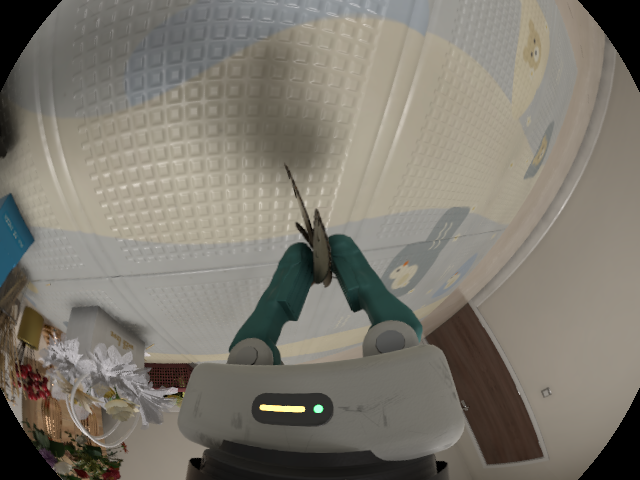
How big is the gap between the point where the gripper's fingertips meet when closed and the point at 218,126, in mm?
144

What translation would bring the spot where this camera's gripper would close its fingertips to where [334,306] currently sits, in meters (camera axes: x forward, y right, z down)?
(0.359, 0.033, 0.148)

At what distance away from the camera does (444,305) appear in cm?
109.9

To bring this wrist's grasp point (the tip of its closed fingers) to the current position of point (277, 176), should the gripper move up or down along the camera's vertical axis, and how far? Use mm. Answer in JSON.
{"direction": "up", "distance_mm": 74}

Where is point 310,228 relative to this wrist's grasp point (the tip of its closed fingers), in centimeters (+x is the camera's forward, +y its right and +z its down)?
(-2.2, -0.5, -1.3)

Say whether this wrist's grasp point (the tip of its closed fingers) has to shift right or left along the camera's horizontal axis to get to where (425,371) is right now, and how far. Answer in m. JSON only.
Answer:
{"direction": "right", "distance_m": 0.022}

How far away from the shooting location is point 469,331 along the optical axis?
60.92 inches

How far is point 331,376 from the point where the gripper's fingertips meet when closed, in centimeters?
8.5

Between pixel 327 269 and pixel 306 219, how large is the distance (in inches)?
1.02

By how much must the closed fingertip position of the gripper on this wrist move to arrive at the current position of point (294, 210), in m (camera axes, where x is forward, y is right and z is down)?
(0.127, -0.031, -0.043)

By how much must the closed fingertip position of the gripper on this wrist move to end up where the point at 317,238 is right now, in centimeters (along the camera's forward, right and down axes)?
(-3.3, -0.2, -0.9)

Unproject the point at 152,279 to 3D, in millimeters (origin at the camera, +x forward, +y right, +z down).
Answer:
(243, -249, 59)

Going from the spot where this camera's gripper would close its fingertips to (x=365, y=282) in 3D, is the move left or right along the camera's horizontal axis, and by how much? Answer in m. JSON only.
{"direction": "right", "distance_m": 0.018}

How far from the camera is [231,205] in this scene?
0.216 meters

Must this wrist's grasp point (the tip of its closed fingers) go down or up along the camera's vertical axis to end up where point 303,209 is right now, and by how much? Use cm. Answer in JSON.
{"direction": "up", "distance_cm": 2.2}

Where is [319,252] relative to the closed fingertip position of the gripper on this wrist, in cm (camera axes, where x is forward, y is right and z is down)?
(-3.1, -0.1, -0.3)

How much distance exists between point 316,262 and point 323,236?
2.4 cm

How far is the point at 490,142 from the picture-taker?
0.873 ft

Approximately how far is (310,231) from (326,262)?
0.073ft

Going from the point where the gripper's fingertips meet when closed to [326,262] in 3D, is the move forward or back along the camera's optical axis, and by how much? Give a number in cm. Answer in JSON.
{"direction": "back", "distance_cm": 3.3}
